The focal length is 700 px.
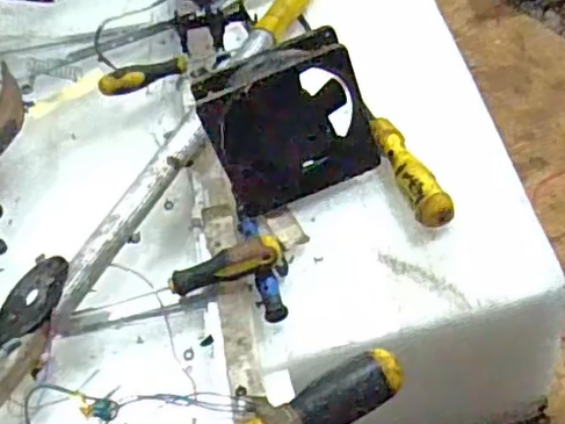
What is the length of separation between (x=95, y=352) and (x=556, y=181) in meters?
0.666

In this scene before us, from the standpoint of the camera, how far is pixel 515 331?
2.324 feet

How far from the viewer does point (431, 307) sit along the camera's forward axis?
503mm

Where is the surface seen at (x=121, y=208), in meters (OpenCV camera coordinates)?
(-0.126, -0.003, 0.541)

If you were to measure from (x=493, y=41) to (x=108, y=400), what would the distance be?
0.901 m

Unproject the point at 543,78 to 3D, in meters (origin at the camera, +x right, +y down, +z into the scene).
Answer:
(0.398, -0.204, 1.067)

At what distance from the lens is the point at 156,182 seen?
1.828 feet

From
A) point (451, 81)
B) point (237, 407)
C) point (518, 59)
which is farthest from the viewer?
point (518, 59)

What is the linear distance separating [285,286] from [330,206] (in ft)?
0.255

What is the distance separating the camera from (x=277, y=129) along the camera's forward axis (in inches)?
21.63

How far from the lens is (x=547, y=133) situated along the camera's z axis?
99.8cm

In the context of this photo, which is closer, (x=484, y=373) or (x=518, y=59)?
(x=484, y=373)

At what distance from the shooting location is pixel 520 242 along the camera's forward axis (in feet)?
1.677

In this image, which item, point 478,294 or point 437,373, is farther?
point 437,373

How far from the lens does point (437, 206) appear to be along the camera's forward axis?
1.682 feet

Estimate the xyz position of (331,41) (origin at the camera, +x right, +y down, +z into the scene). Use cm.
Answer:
(3.7, -12.8, 52.3)

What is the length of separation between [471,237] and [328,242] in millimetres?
109

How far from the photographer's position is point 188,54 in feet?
2.234

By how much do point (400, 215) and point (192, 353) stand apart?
0.631 feet

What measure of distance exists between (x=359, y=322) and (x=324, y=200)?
0.370 feet

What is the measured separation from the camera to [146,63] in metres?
0.691

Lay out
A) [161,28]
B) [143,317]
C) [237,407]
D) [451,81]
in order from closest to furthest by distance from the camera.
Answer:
[237,407] → [143,317] → [451,81] → [161,28]

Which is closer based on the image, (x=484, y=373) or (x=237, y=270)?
(x=237, y=270)
